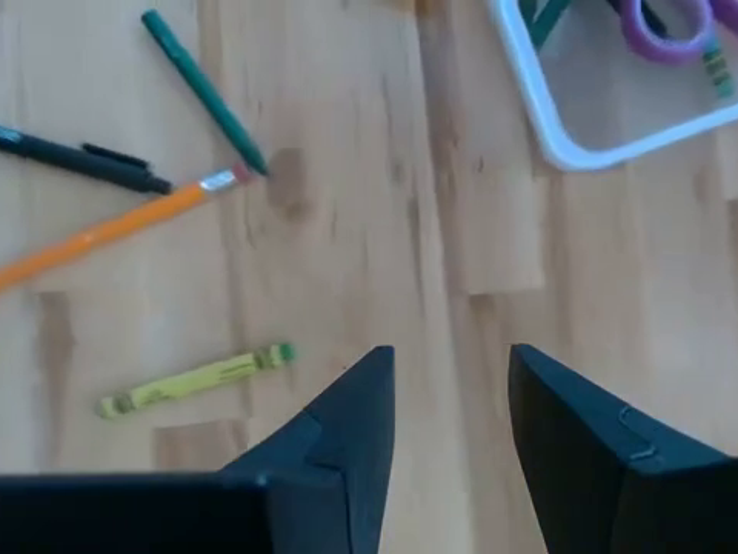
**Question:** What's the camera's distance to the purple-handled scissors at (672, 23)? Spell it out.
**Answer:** Two hundred nineteen millimetres.

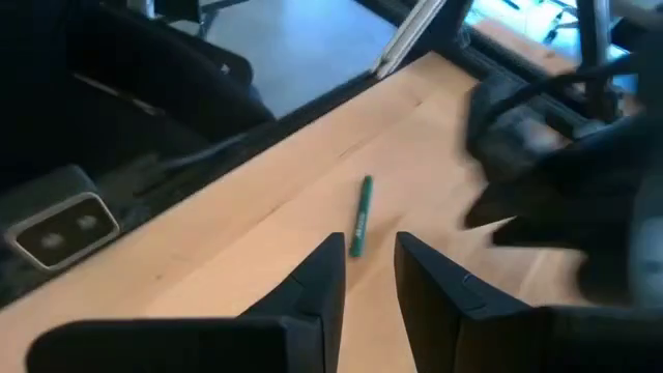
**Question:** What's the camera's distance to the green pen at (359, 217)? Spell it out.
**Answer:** Two hundred seventy-two millimetres.

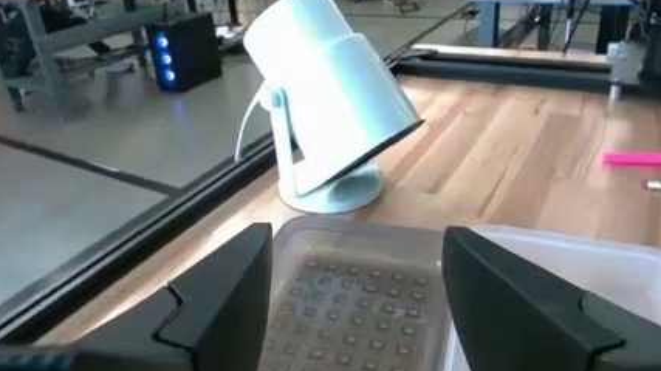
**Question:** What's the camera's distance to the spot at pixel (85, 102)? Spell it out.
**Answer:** Three thousand eight hundred seventeen millimetres.

